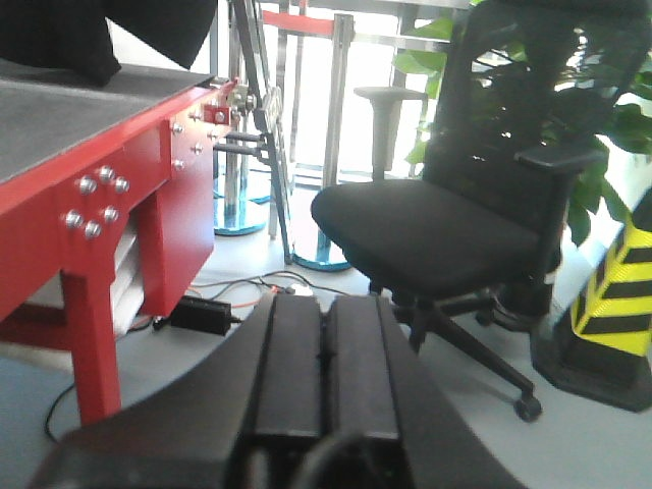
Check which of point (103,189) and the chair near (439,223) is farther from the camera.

chair near (439,223)

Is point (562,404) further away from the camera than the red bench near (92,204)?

yes

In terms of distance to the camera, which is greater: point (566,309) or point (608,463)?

point (566,309)

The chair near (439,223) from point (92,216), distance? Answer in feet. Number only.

2.8

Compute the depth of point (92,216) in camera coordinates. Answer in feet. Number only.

1.8

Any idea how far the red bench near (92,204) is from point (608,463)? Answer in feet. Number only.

4.1

